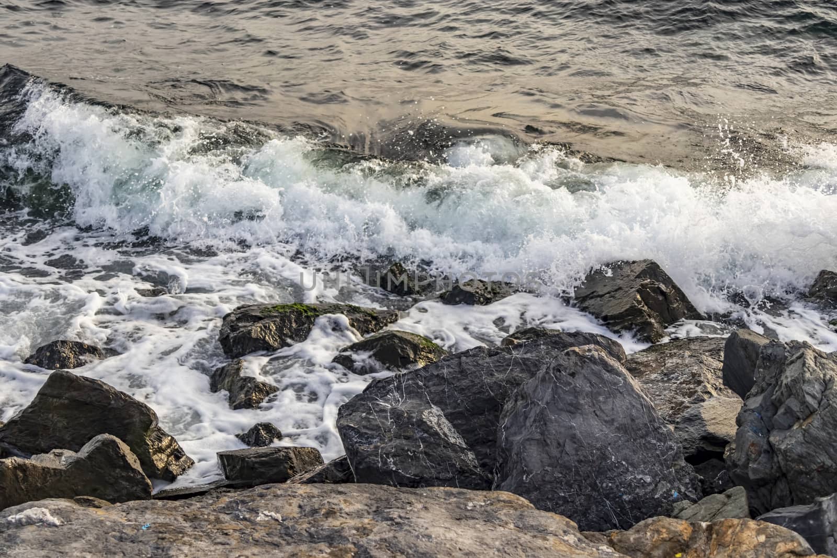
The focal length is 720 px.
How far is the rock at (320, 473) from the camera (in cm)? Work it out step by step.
Edge pixels: (288, 481), (354, 476)
Physical size: about 38.4 cm
Apparent size = sqrt((354 - 288)^2 + (481 - 476)^2) = 66 px
Depth = focal length * physical size / apparent size = 720 * 38.4 / 66 = 418.9 cm
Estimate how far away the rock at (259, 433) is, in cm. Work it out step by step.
Edge pixels: (244, 444), (276, 427)
Physical size: about 26.9 cm
Apparent size = sqrt((276 - 244)^2 + (444 - 427)^2) = 36 px
Depth = focal length * physical size / apparent size = 720 * 26.9 / 36 = 538.0 cm
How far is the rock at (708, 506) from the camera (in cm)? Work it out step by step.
Edge pixels: (676, 515), (748, 507)
Physical size: about 35.3 cm
Apparent size = sqrt((748 - 676)^2 + (515 - 507)^2) = 72 px
Depth = focal length * physical size / apparent size = 720 * 35.3 / 72 = 353.0 cm
